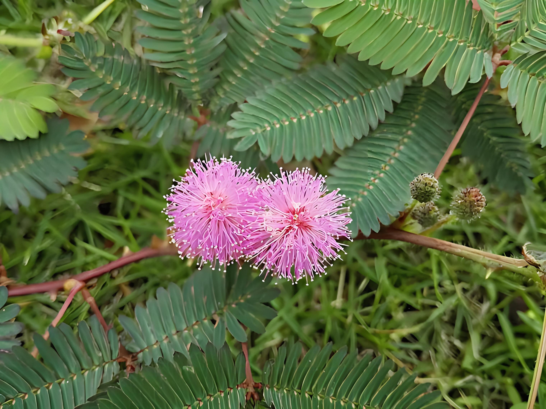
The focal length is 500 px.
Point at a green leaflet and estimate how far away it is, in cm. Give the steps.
Location: (317, 110)
Edge pixels: (228, 137), (404, 81)
Apparent size = sqrt((404 - 228)**2 + (137 - 81)**2) = 185 px
Real size ~ 3.6 cm
Depth = focal length * real size / apparent size = 500 * 3.6 / 185 = 9.7 cm
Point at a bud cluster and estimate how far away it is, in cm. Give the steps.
Location: (432, 192)
Edge pixels: (411, 196), (485, 206)
Apparent size = sqrt((485 - 411)**2 + (206 - 196)**2) = 75 px
Real size ~ 1.4 cm
Depth = focal length * real size / apparent size = 500 * 1.4 / 75 = 9.3 cm
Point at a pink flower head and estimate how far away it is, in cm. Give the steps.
Location: (297, 225)
Edge pixels: (287, 278), (308, 169)
Apparent size = sqrt((308 - 287)**2 + (278 - 169)**2) = 111 px
Real size ~ 1.9 cm
Depth = focal length * real size / apparent size = 500 * 1.9 / 111 = 8.6 cm
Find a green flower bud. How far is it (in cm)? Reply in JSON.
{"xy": [468, 203], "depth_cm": 9.3}
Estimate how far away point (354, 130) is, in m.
0.10
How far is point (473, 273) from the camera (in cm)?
11.6
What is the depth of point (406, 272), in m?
0.12
